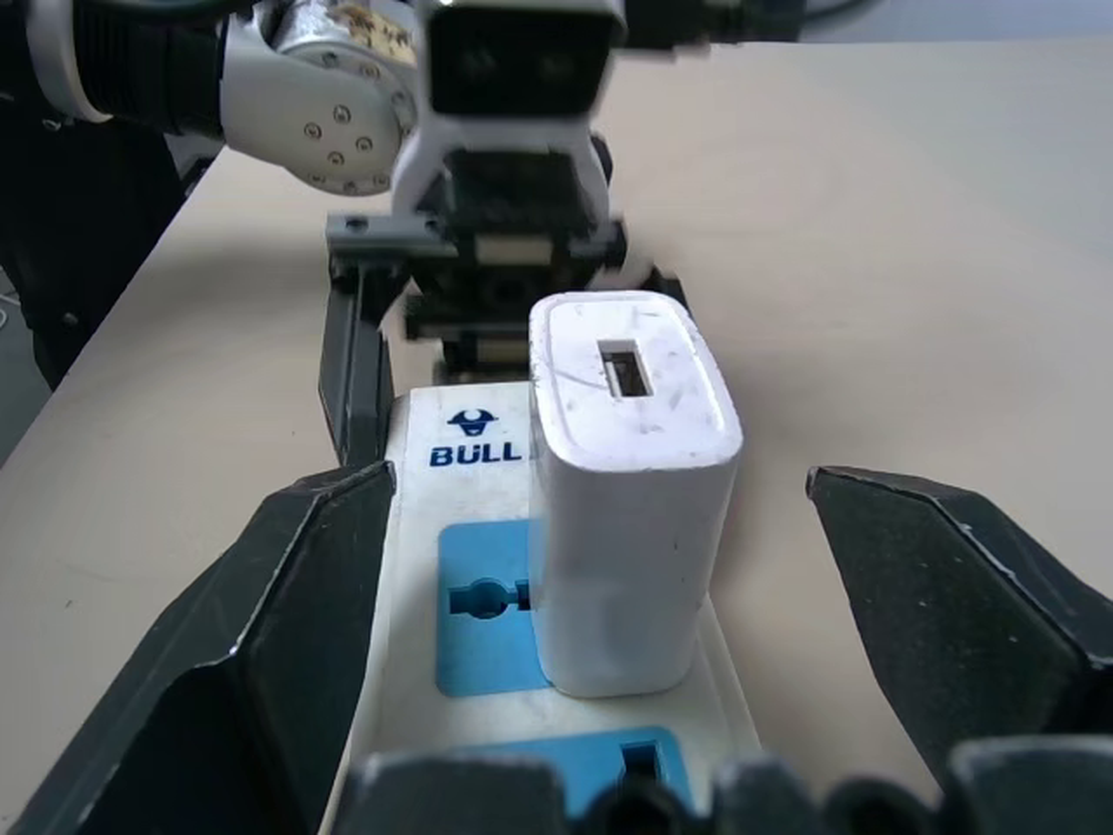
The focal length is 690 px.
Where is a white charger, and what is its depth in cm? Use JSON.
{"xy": [630, 507], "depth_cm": 8.3}
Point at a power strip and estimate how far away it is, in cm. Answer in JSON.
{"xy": [520, 698], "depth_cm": 10.4}
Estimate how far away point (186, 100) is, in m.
0.237
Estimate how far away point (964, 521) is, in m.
0.073
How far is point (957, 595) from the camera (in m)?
0.071
